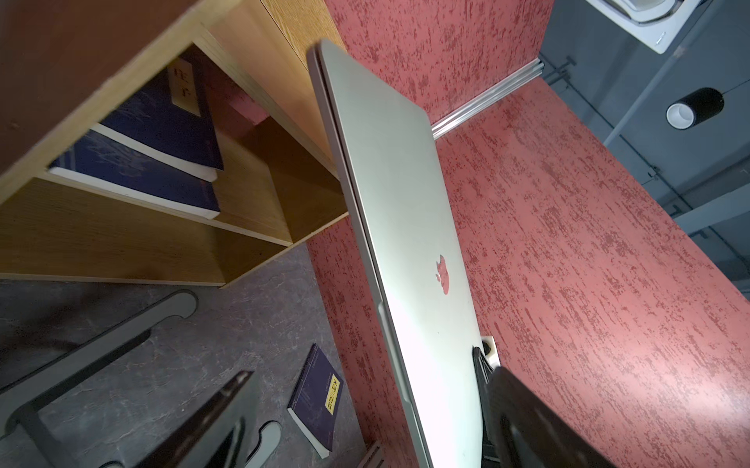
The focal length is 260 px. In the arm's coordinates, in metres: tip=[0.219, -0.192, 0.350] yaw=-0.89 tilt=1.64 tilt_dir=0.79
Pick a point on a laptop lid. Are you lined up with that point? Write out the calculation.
Laptop lid: at (405, 194)
Going straight down, the gripper lands: below the image
Offset right in the image ≈ -0.023 m
Offset up in the image ≈ 0.116 m
Image right, in the arm's axes = (cos(yaw), sin(yaw)) = (cos(-0.89), sin(-0.89)) = (0.629, -0.777)
Image up, in the arm's axes = (-sin(yaw), cos(yaw)) = (0.777, 0.629)
Move = offset right · image right + offset up · image up = -0.023 · (0.629, -0.777) + 0.116 · (0.777, 0.629) = (0.076, 0.091) m
New position = tip + move = (0.219, -0.192) + (0.076, 0.091) = (0.295, -0.101) m
Length of the move = √(0.076² + 0.091²) = 0.119 m
Lined up (within 0.02 m)? 0.119 ≥ 0.02, so no
